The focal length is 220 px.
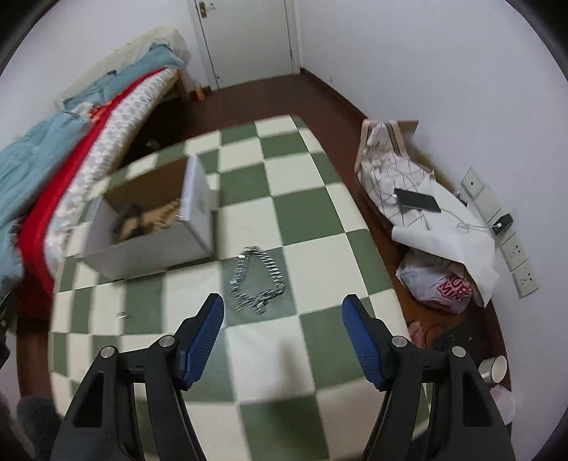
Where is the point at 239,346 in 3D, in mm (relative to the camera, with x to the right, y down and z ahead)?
(-41, 101, 188)

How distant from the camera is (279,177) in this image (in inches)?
11.75

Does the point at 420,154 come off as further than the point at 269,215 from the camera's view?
Yes

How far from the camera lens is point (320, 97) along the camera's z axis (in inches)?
53.72

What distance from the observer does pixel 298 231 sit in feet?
0.82

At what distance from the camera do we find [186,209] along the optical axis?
0.19m

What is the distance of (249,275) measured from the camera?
0.23m

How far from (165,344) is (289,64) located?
2371 millimetres

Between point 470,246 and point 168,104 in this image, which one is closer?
point 470,246

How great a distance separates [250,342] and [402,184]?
2.009 feet

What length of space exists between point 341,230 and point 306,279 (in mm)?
72

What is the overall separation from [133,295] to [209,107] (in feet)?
5.76

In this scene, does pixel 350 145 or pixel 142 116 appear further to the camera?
pixel 350 145

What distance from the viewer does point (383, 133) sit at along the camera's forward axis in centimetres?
58.5

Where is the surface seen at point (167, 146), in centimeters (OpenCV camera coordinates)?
(-76.2, -62.4, 120.9)

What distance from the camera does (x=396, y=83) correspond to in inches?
25.67

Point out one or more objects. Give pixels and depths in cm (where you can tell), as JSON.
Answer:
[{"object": "silver chain necklace", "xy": [256, 280]}, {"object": "mug", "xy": [493, 369]}, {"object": "phone", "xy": [417, 200], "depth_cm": 53.4}]

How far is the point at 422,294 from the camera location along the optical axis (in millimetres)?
512
